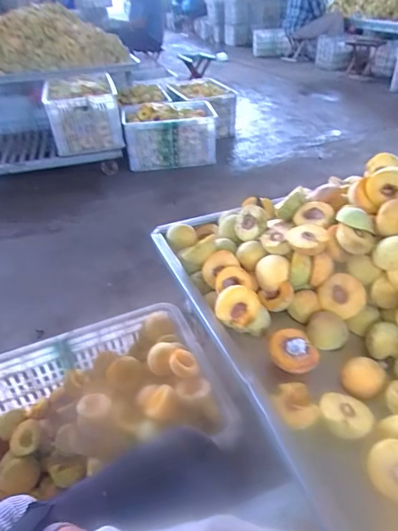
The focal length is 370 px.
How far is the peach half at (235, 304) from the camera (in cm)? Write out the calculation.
Edges: (214, 306), (261, 306)
Real size ≈ 7.6 cm
Size in pixels = 261 − 214 = 47 px
Distance from the camera = focal length × real size ÷ size in pixels = 370 × 7.6 ÷ 47 = 59.8 cm
